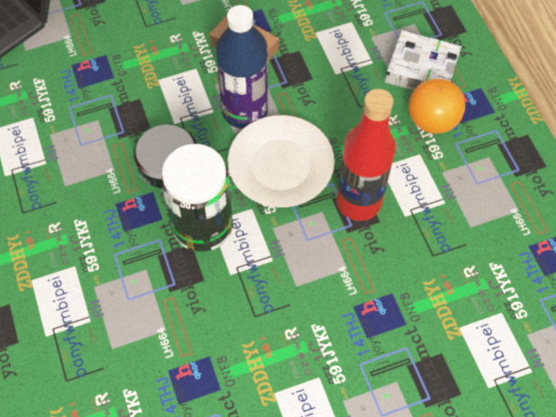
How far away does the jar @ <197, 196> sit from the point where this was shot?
38.0 in

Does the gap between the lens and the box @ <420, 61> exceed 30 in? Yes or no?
yes

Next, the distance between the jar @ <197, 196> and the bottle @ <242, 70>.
7.4 in

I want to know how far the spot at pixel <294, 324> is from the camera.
41.4 in

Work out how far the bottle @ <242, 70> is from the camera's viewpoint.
41.7 in

